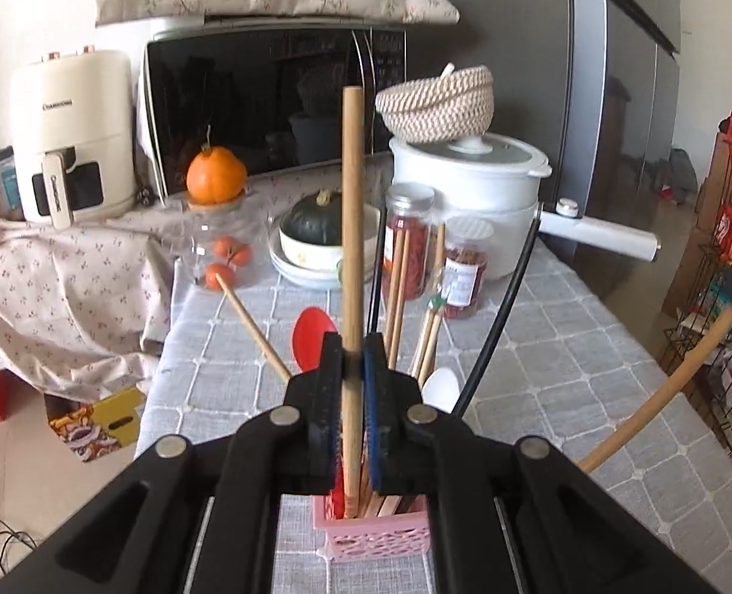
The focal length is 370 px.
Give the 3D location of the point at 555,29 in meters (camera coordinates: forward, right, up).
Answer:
(0.444, 0.340, 0.448)

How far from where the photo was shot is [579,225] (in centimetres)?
44.9

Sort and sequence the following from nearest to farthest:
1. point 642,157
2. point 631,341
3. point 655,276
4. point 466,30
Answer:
point 631,341
point 466,30
point 642,157
point 655,276

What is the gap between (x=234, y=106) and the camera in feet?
1.511

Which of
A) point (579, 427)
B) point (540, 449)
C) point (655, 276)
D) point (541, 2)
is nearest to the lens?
point (540, 449)

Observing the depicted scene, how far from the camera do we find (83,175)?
0.418 m

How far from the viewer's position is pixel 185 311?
449mm

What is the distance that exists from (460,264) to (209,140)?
1.291 ft

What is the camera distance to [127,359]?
53.7 centimetres

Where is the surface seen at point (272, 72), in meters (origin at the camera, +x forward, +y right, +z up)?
(0.460, -0.139, 0.333)

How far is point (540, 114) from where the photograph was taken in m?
0.555

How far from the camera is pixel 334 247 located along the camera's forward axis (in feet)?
1.468

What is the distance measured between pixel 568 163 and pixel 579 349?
353 mm

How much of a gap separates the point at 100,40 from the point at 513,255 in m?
0.884

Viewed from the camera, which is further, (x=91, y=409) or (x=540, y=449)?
(x=91, y=409)

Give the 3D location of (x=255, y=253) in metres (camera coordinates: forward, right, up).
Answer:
(0.552, -0.173, 0.066)

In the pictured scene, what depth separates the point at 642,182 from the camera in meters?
0.752

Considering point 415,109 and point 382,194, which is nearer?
point 415,109

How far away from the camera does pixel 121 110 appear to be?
1.428 ft

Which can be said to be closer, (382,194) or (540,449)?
(540,449)

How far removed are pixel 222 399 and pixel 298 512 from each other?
0.143m

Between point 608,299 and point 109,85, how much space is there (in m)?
1.323

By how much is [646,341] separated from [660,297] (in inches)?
12.32
